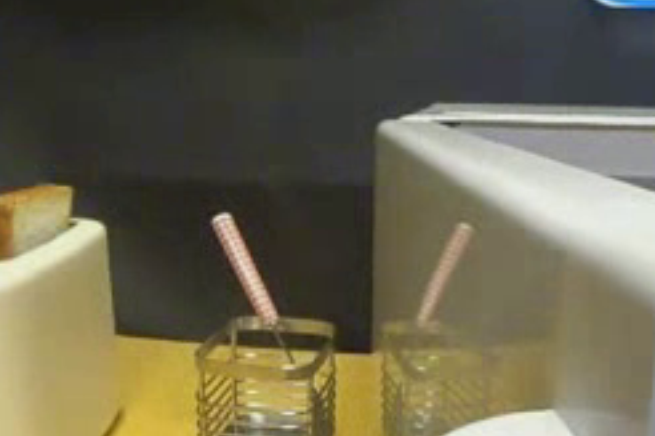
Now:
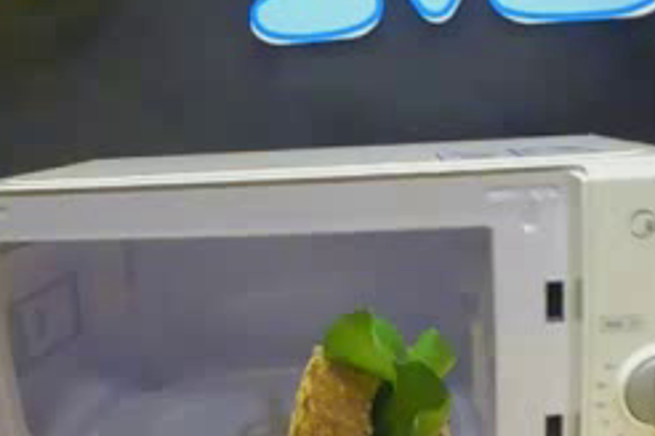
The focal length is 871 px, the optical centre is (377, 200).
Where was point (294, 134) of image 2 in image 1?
[642, 94]
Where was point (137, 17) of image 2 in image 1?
out of view
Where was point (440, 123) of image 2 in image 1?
out of view
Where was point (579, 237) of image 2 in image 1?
out of view
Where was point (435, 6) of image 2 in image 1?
out of view
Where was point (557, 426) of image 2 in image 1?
out of view
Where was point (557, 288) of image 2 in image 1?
out of view
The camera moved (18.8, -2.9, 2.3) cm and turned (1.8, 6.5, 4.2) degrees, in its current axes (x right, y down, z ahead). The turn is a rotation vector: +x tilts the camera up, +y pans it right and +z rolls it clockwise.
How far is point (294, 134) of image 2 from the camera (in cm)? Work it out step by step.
Match in image 1: (642, 94)
Lens distortion: too large to triangulate
Depth ≈ 70.7 cm
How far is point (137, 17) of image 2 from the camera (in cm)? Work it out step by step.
Match in image 1: out of view, so can't triangulate
Depth ≈ 70.9 cm
